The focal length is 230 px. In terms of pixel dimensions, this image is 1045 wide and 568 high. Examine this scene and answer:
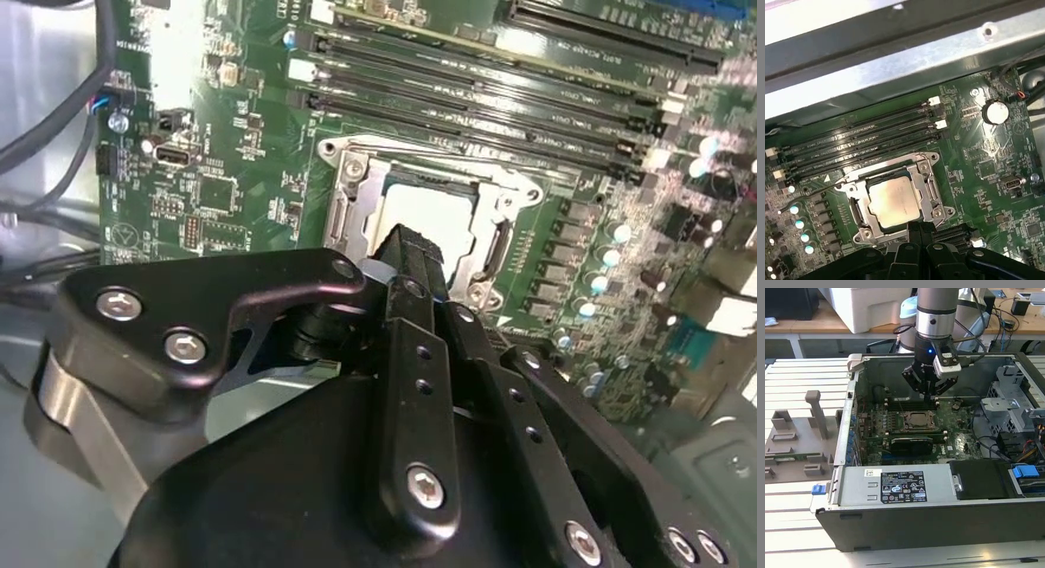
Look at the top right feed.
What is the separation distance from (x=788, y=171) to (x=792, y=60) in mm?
173

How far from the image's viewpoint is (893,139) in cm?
21.7

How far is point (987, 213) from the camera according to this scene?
0.747 ft

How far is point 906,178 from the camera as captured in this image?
0.703 ft

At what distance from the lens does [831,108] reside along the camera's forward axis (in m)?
0.191

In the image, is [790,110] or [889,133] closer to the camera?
[790,110]

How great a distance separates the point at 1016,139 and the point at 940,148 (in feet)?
0.244

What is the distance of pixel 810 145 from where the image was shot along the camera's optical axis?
217 mm

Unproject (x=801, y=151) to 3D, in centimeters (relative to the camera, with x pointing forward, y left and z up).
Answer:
(21.7, 9.7, -1.1)

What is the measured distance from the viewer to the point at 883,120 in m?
0.215

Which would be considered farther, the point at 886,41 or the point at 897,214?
the point at 897,214

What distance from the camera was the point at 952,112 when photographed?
0.218m

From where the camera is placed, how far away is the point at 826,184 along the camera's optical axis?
0.222 meters

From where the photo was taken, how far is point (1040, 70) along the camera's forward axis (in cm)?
23.0

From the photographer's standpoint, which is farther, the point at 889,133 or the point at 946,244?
the point at 889,133

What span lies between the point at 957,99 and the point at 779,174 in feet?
0.571

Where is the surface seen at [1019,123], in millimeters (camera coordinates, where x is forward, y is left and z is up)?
(220, -109, 16)

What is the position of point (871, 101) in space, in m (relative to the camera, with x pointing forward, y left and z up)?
(0.206, 0.029, 0.034)

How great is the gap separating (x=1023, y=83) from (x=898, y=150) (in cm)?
14.3

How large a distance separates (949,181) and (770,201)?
0.175 metres

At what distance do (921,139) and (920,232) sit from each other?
97 millimetres

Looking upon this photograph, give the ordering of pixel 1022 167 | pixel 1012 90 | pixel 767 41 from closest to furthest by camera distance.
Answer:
1. pixel 767 41
2. pixel 1012 90
3. pixel 1022 167

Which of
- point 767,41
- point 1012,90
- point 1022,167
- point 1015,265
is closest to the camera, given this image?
point 767,41
